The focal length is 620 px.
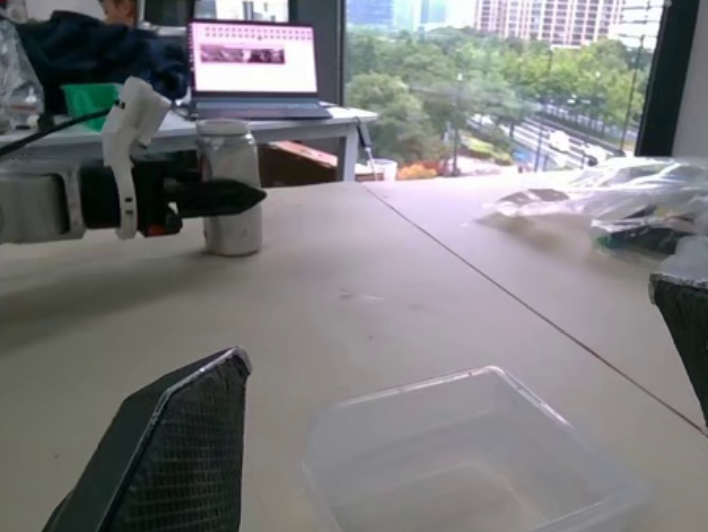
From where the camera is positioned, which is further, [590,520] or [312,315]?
[312,315]

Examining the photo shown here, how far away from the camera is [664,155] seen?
83.3 centimetres

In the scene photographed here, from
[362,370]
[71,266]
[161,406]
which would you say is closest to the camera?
[161,406]

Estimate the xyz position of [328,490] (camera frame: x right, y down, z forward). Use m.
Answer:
(-0.011, 0.093, 0.252)

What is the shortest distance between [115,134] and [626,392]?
385mm

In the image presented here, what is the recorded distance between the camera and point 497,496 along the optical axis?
0.252m

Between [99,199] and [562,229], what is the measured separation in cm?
44.3

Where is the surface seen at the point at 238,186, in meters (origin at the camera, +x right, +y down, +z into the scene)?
(-0.092, -0.063, 0.512)

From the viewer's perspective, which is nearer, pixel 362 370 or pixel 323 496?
pixel 323 496

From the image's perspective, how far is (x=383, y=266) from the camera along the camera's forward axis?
523 millimetres

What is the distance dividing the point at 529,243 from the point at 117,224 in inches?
14.31

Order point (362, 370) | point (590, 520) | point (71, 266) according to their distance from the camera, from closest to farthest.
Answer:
point (590, 520) < point (362, 370) < point (71, 266)

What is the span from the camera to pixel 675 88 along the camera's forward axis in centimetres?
82.0

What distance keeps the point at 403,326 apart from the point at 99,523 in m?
0.360

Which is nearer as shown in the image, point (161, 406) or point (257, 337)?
point (161, 406)

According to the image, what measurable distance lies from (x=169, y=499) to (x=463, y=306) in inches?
15.56

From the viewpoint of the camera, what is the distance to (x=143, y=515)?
6.6 centimetres

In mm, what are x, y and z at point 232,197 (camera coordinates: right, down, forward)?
(-96, -54, 506)

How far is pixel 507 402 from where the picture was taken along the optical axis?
0.314 m

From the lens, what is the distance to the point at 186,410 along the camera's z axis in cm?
8.1

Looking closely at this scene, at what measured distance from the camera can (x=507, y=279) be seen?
1.647 ft

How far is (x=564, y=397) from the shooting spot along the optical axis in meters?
0.326

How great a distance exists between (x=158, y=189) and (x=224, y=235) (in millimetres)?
69
